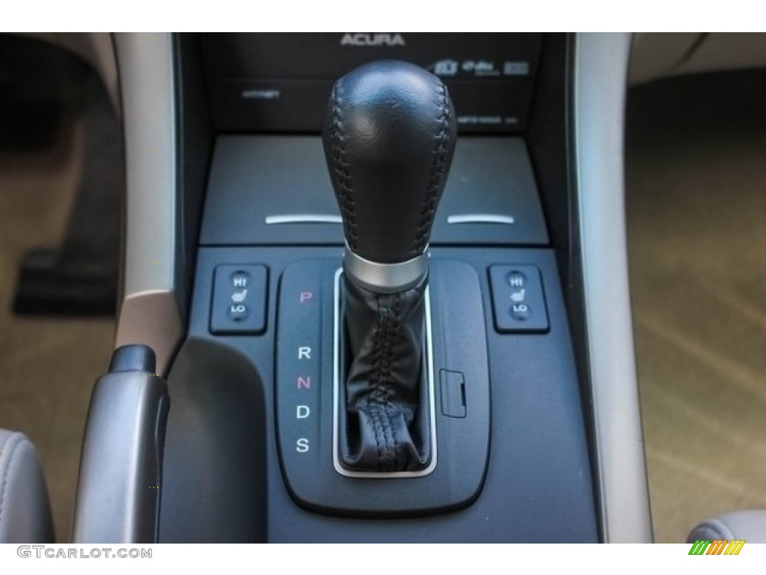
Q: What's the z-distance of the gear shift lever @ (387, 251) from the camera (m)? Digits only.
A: 0.555
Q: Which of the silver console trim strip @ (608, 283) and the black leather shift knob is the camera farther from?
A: silver console trim strip
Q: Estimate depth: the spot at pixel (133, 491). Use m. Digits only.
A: 0.540
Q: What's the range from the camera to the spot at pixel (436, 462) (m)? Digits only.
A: 0.625
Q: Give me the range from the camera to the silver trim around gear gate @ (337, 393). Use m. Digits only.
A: 0.638
